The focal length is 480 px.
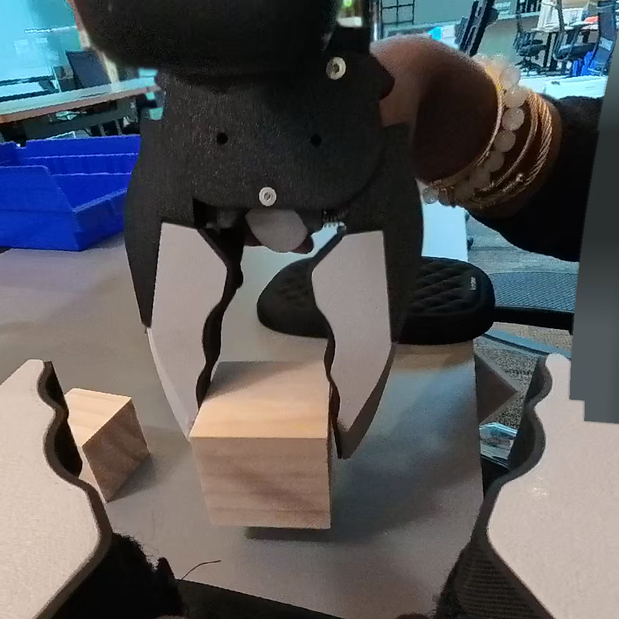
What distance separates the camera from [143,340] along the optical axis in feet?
1.23

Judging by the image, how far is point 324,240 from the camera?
0.54 m

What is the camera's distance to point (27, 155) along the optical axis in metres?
0.79

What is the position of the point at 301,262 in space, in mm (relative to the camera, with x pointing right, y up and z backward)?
(-8, 40, -449)

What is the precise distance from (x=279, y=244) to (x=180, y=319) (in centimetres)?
4.9

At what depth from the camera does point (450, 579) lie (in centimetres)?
17.6

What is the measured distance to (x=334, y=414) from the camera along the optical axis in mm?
185

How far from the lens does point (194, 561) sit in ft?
0.63

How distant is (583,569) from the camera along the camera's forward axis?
63 mm

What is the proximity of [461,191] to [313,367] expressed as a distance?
144 mm

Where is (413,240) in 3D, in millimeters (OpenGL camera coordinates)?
(35, 22, -167)

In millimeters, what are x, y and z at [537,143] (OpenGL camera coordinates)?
(119, 85, -270)

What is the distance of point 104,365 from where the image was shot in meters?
0.34

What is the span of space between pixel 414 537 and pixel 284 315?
0.665 ft

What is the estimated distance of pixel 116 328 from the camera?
39.7 centimetres
